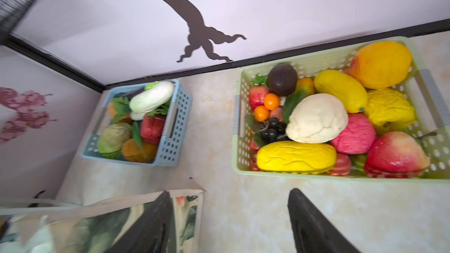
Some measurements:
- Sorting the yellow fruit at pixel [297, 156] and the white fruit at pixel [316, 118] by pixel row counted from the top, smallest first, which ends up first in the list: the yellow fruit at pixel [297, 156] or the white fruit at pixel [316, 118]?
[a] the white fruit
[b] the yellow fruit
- a
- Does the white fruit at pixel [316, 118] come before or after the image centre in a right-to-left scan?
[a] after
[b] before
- b
